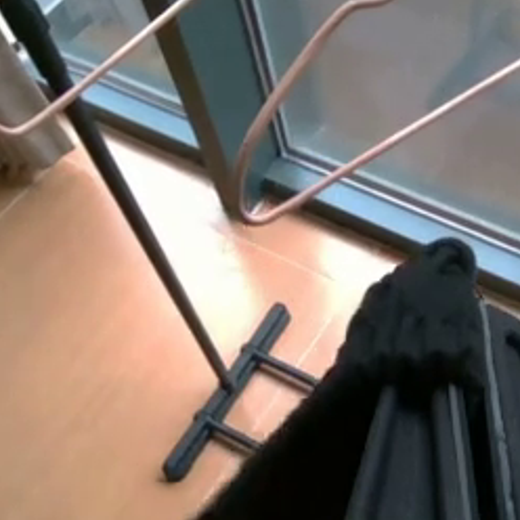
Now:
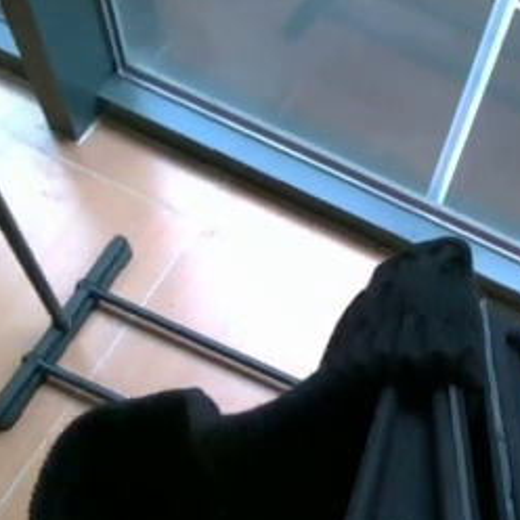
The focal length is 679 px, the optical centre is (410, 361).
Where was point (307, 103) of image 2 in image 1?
[451, 171]
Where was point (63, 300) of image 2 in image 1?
[229, 363]
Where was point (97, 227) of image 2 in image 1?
[261, 296]
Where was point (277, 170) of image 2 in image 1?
[424, 236]
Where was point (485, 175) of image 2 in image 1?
out of view
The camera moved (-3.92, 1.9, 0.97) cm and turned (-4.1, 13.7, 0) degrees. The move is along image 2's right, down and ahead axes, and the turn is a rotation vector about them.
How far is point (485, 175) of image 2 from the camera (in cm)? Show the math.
Match in image 1: out of view, so can't triangulate
Estimated depth: about 127.2 cm
